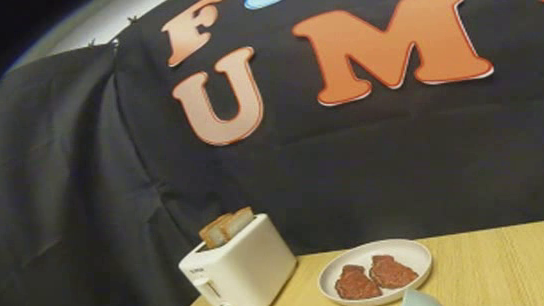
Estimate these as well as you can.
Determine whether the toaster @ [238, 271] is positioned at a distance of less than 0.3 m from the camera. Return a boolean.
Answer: False
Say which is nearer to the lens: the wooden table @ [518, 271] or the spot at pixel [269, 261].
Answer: Going with the wooden table @ [518, 271].
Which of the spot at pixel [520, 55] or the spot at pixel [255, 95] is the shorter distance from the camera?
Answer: Should be the spot at pixel [520, 55].
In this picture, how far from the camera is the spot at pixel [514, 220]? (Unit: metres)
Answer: Somewhere near 0.485 m.
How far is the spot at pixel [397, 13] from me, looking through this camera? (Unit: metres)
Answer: I'd say 0.548 m.
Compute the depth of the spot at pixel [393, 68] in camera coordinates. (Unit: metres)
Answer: Close to 0.572 m.
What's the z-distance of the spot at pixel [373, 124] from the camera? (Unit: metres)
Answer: Around 0.614 m.
